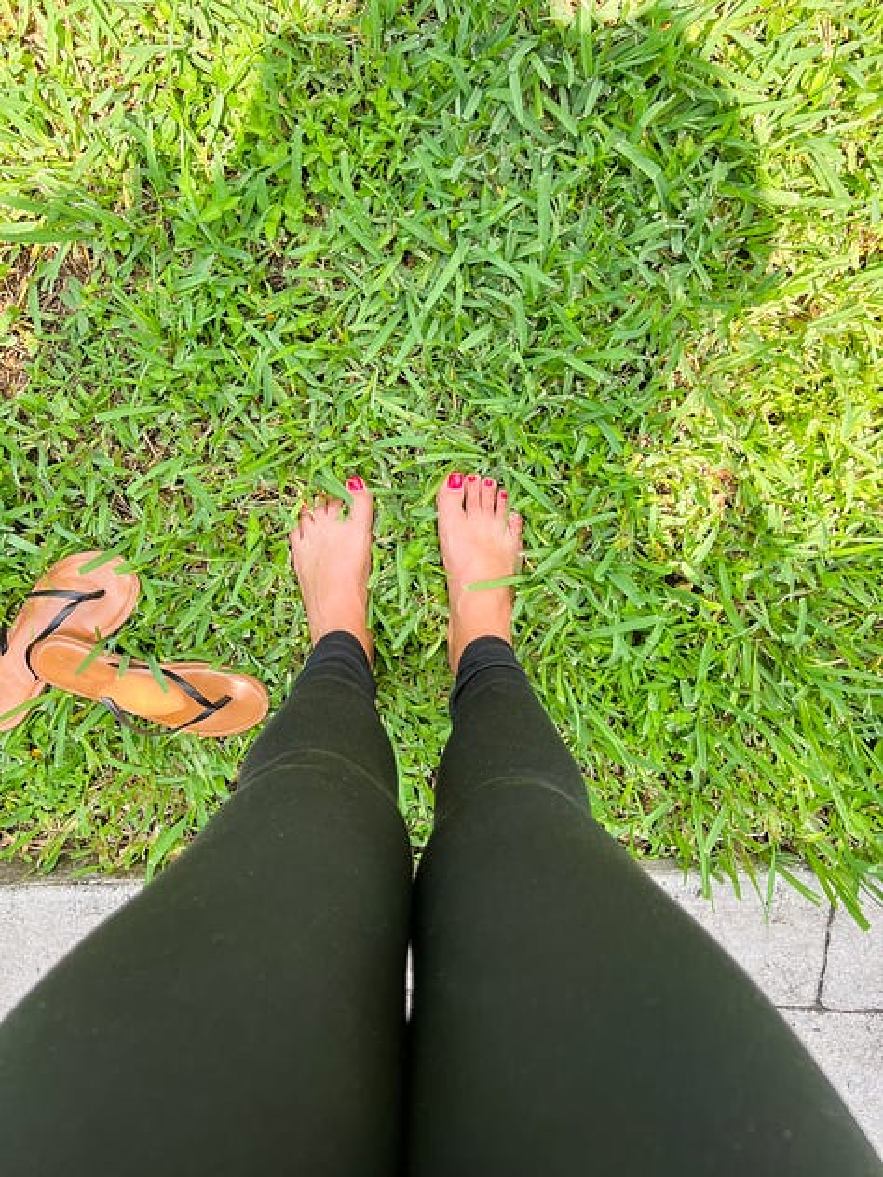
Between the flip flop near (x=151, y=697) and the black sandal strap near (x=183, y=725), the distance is 4.5 cm.
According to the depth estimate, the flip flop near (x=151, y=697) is 119.2 cm from the camera.
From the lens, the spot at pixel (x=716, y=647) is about 118.1 cm away.
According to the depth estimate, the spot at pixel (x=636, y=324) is 115.0 cm from the camera.
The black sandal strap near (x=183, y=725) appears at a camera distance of 118.9 cm.
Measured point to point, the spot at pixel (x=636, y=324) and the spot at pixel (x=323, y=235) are 32.9 cm apart.
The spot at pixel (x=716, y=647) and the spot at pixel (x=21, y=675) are 73.2 cm apart.
